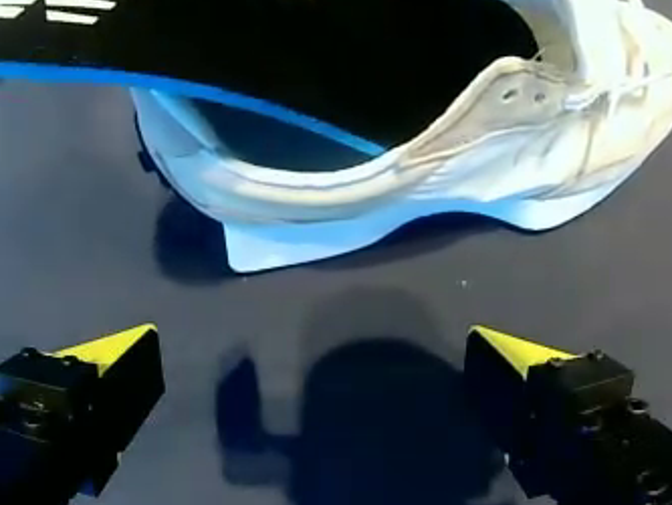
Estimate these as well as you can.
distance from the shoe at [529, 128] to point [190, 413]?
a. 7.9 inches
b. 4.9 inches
a
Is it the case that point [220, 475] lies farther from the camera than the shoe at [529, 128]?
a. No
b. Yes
b
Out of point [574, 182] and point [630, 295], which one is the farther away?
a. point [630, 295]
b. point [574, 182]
a
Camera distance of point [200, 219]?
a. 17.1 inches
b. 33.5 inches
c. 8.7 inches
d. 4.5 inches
c
